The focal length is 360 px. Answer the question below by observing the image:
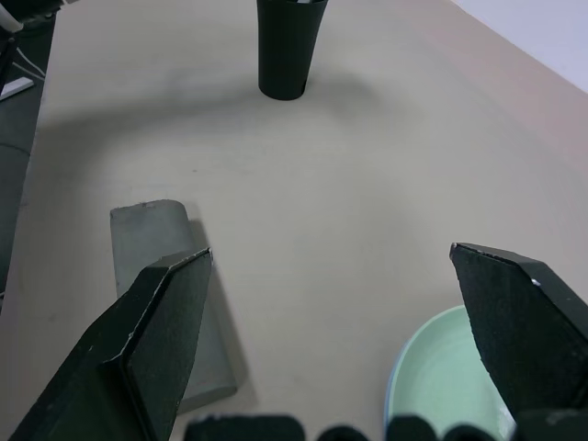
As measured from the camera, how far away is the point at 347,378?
0.229 meters

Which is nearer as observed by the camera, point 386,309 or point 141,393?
point 141,393

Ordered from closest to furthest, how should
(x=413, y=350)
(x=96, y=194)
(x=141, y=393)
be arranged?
(x=141, y=393)
(x=413, y=350)
(x=96, y=194)

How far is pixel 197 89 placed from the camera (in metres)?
0.407

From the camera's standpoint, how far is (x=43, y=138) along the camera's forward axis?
33.4 centimetres

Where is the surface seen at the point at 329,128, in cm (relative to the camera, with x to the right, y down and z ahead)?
(4.3, -10.1, 39.7)

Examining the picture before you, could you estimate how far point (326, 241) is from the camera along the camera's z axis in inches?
11.64

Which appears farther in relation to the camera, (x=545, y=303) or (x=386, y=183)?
(x=386, y=183)

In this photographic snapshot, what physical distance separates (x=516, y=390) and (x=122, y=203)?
0.289 m

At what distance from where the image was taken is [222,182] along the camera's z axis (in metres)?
0.321

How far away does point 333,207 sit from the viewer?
32.3cm

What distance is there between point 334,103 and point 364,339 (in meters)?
0.285

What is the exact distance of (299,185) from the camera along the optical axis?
334 mm

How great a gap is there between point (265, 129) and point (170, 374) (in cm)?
33.1

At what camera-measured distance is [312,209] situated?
0.317 metres

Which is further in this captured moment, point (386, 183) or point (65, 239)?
point (386, 183)

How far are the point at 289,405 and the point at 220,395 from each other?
0.042 meters

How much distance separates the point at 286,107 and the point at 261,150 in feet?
0.266

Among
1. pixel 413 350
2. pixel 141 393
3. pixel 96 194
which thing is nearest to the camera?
pixel 141 393

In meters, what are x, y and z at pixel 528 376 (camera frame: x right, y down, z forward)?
(0.048, 0.032, 0.072)

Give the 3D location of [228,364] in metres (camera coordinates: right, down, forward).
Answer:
(-0.036, 0.084, 0.211)

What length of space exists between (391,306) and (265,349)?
0.098 metres

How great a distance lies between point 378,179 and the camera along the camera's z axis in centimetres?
35.5
